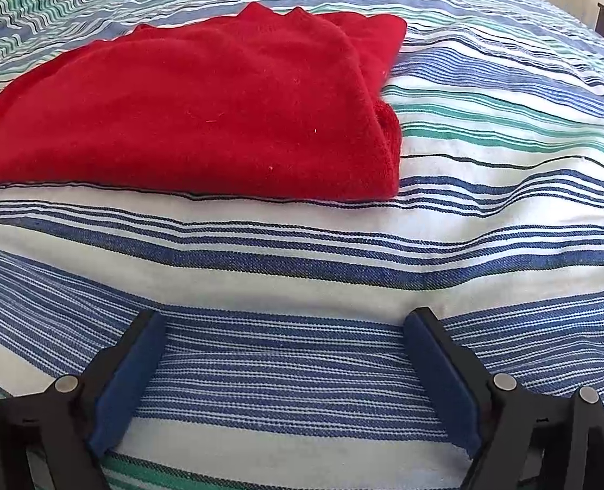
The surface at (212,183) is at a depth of 5 inches.
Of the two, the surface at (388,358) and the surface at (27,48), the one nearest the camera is the surface at (388,358).
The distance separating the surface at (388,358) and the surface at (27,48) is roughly 31 inches.
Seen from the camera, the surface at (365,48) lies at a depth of 7 inches.
